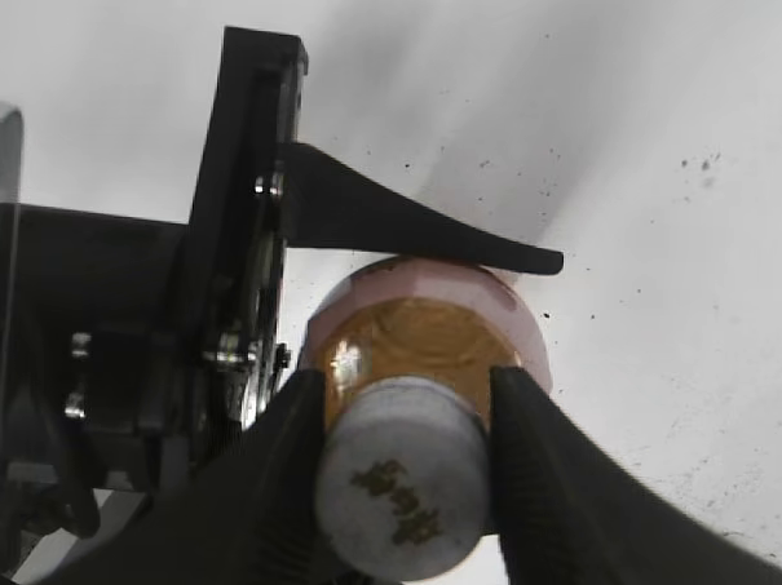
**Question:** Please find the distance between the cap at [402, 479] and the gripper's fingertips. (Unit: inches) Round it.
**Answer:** 1 inch

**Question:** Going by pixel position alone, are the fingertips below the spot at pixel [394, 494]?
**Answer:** no

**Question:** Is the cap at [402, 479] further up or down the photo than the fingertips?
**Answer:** down

